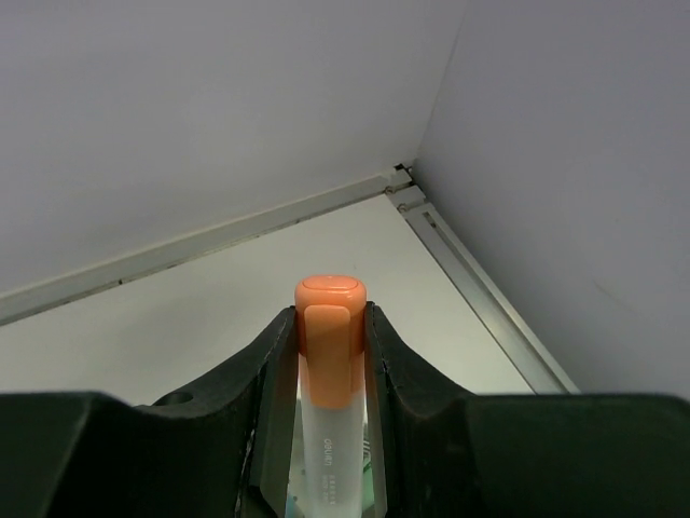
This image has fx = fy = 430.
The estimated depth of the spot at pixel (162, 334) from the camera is 36 cm.
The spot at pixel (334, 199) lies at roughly 47 cm from the camera.
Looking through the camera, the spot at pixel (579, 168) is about 33 cm away.
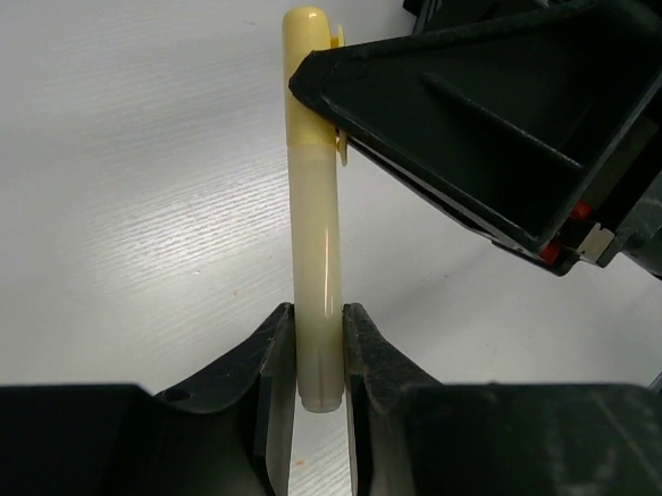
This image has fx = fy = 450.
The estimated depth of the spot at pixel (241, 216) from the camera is 31 cm.
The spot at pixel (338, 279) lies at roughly 13 cm from the camera.
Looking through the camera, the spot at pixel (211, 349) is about 28 cm away.
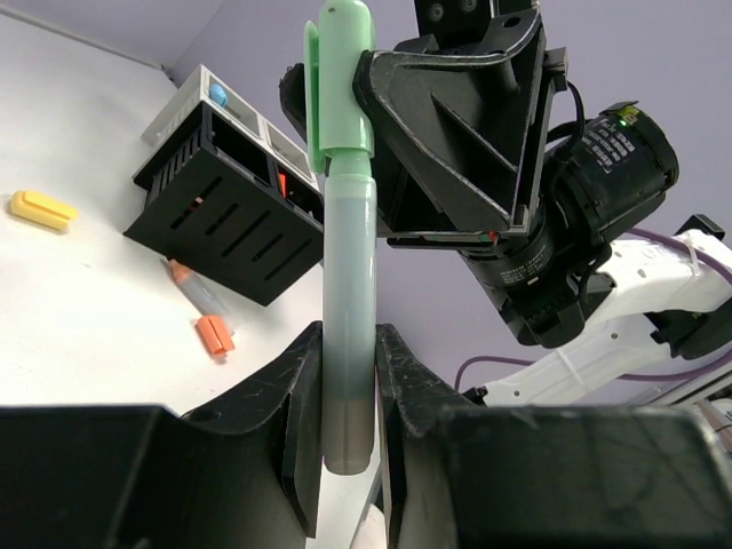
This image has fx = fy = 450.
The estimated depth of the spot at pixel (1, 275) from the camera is 32 cm.
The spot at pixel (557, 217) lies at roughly 26 cm from the camera.
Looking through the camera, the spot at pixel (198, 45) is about 83 cm away.
